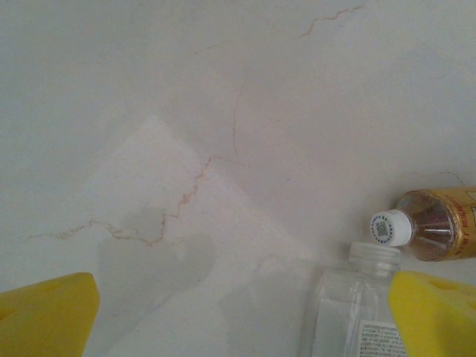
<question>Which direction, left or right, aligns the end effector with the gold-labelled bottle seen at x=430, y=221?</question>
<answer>right</answer>
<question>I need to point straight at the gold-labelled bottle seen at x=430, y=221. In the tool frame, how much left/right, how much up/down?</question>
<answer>163 mm to the right and 70 mm down</answer>
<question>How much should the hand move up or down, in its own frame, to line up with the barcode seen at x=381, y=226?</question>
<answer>73 mm down</answer>
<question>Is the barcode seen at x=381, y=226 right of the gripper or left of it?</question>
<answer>right</answer>
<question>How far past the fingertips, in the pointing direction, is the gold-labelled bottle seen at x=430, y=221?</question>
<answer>142 mm</answer>
